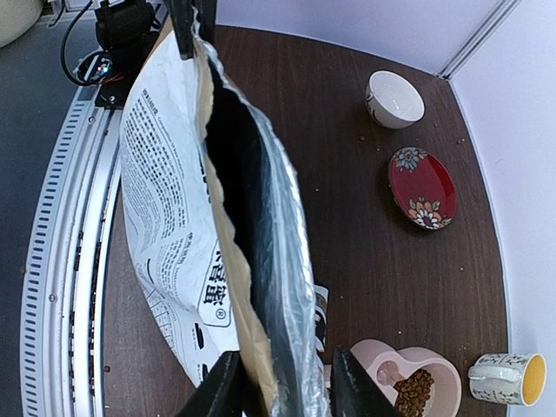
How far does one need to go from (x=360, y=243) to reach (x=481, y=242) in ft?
0.954

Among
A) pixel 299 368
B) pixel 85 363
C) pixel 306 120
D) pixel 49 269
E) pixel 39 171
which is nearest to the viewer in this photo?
pixel 299 368

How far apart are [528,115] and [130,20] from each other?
0.756 m

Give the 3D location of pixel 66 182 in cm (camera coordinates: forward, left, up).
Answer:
(34.8, 31.3, 3.4)

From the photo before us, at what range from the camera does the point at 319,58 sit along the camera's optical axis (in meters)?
0.554

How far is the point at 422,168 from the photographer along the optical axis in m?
0.502

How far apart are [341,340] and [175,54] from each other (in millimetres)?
378

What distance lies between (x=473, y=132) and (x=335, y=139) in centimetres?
42.6

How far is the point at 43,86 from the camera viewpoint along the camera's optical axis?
1.263 feet

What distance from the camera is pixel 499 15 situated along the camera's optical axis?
47.1 cm

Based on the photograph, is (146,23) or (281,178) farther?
(146,23)

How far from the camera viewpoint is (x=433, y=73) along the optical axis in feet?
2.308

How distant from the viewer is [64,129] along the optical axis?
372mm

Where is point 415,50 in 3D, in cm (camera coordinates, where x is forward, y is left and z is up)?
(63.9, -34.6, 40.4)

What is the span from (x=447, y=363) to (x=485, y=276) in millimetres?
221

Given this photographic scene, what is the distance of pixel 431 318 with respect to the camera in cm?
41.1

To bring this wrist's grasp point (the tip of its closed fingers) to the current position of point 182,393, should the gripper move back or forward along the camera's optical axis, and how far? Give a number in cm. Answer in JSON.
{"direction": "forward", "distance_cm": 20.6}

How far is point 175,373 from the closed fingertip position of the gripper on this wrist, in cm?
29.3

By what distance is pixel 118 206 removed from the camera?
0.359 m

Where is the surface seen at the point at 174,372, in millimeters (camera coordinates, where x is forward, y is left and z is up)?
(306, 133, -203)

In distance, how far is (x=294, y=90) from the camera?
1.648ft

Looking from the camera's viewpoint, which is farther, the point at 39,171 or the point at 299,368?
the point at 39,171

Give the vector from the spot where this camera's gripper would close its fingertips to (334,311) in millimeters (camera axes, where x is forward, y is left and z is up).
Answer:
(289, -69, -88)

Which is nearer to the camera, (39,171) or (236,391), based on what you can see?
(236,391)

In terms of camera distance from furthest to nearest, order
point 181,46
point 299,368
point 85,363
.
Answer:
point 85,363
point 181,46
point 299,368

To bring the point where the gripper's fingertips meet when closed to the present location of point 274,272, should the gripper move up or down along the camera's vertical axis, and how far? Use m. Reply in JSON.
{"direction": "up", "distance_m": 0.036}

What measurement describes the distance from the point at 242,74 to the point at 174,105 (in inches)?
15.19
